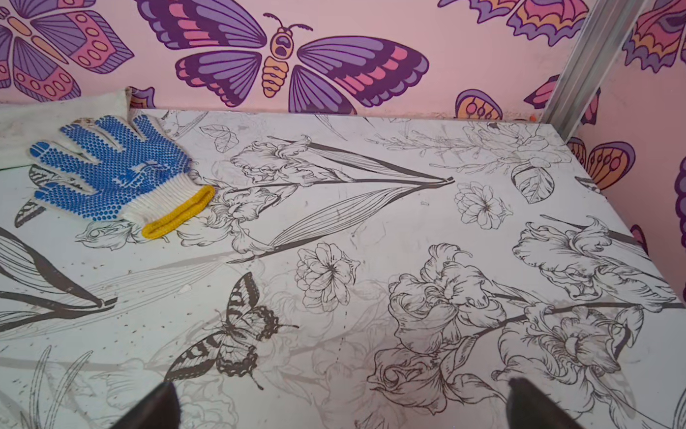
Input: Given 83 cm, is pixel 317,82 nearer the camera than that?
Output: yes
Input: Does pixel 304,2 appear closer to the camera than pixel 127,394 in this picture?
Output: no
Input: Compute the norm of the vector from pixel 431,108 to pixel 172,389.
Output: 47.3 cm
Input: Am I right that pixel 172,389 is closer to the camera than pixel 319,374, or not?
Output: yes
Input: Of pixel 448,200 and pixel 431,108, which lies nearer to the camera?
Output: pixel 448,200
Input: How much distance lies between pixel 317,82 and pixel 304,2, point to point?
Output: 9.4 cm
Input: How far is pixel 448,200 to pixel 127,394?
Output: 31.3 cm
